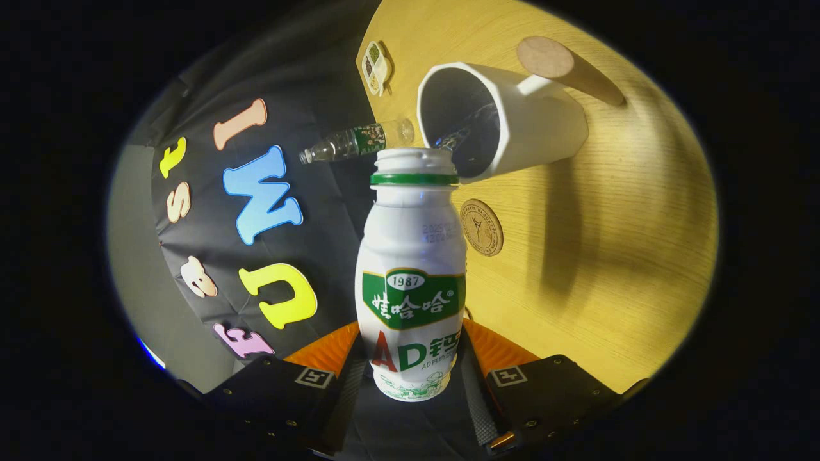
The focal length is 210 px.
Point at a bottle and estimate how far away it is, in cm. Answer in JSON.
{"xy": [411, 263], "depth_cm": 8.0}
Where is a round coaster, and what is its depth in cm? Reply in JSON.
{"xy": [479, 219], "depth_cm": 28.9}
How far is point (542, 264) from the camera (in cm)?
20.4
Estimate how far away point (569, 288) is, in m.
0.172
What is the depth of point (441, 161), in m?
0.081
